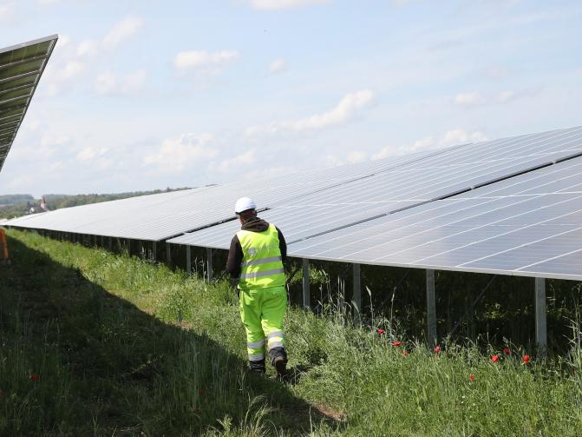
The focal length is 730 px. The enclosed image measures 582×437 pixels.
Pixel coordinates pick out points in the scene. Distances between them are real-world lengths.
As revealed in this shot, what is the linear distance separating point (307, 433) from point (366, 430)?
0.50 meters

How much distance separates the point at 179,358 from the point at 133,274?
8797mm

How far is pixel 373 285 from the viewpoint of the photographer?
11.9 metres

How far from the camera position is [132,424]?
6063mm

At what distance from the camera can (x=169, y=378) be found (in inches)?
263

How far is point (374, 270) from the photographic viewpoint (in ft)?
42.2

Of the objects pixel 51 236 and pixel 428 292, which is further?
pixel 51 236

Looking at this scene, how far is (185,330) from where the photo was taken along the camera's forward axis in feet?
31.0

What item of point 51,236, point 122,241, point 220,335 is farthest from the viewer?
point 51,236

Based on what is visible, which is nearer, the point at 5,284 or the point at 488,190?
the point at 488,190

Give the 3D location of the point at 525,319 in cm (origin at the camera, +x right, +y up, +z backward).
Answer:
(284, -123, -909)

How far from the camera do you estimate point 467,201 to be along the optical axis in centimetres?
990

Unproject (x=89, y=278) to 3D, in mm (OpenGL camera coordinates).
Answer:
(-4665, -1390, -16686)

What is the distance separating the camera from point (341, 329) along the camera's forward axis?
751 cm

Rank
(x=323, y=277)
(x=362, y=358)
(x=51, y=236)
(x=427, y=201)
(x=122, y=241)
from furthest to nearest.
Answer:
1. (x=51, y=236)
2. (x=122, y=241)
3. (x=323, y=277)
4. (x=427, y=201)
5. (x=362, y=358)

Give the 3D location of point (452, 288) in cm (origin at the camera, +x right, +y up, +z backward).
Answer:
(233, -101, -1075)

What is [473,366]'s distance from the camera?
632cm

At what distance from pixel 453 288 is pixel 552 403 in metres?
5.55

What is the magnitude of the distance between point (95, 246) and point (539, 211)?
66.7 feet

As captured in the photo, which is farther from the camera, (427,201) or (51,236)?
(51,236)

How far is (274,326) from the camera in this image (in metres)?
7.38

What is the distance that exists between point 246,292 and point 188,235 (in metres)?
6.55

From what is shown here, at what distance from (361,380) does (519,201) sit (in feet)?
12.3
